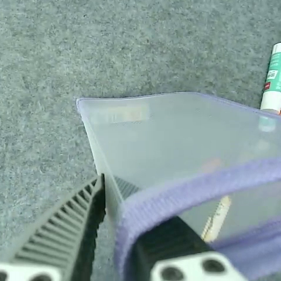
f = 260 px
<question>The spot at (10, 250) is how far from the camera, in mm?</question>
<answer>It's roughly 79 mm from the lens.</answer>
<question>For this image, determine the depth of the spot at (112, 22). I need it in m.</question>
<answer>The camera is 0.300 m from the spot at (112, 22).</answer>
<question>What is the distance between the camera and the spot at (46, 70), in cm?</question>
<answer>Close to 28.0 cm.</answer>
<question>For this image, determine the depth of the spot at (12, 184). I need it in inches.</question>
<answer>The camera is 10.2 in from the spot at (12, 184).</answer>
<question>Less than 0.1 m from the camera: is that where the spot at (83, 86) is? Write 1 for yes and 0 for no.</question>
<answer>0</answer>
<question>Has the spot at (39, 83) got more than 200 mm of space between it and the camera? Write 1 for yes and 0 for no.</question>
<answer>1</answer>
